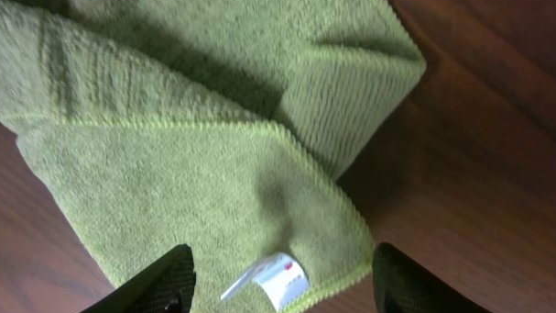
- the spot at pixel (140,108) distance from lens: 12 cm
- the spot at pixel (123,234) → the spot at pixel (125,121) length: 6 cm
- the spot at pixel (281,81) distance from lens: 12 cm
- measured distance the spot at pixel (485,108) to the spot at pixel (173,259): 12 cm
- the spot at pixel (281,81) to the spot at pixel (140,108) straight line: 6 cm
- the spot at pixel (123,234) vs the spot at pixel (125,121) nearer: the spot at pixel (125,121)
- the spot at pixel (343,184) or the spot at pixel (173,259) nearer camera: the spot at pixel (173,259)
